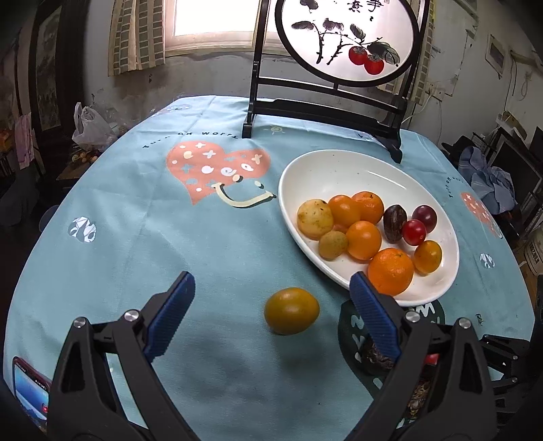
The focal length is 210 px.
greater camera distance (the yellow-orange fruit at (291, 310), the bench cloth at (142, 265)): the bench cloth
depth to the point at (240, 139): 36.7 centimeters
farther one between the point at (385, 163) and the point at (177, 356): the point at (385, 163)
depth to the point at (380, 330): 7.0 centimeters
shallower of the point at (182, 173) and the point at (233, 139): the point at (182, 173)
